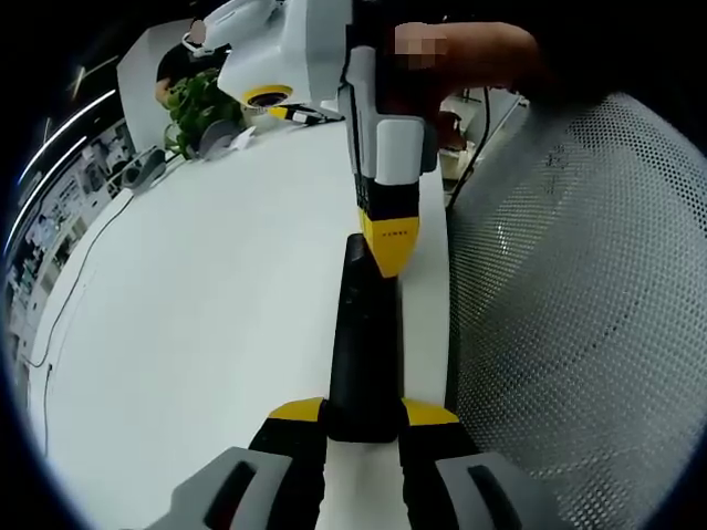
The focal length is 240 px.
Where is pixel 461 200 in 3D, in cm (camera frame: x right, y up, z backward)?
(10.7, 6.6, -20.9)

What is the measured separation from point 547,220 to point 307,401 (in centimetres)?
16.4

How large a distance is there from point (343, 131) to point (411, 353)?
0.452 metres

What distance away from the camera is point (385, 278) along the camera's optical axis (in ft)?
0.529

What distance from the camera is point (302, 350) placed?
142mm

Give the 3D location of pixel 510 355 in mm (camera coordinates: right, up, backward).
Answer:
(87, -49, -101)

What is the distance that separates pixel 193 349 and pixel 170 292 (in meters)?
0.081

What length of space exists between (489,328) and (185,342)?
0.226 metres

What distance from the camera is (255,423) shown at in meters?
0.110

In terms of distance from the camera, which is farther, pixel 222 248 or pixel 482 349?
pixel 222 248

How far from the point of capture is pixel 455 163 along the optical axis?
2.340 ft

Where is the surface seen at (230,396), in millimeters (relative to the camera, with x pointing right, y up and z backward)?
(-83, -84, -121)

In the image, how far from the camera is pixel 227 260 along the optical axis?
0.203 m

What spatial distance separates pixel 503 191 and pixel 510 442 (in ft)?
0.556

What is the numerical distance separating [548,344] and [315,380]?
0.434 ft

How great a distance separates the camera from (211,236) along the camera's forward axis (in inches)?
9.11

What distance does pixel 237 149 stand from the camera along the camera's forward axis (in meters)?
0.441

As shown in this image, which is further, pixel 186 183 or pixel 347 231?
pixel 186 183

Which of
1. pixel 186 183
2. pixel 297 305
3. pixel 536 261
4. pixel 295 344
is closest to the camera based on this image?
pixel 536 261

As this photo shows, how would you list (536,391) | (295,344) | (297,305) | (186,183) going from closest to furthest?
(536,391)
(295,344)
(297,305)
(186,183)

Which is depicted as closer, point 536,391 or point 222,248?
point 536,391

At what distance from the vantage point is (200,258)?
0.209 metres

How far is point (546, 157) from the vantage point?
10.3 cm
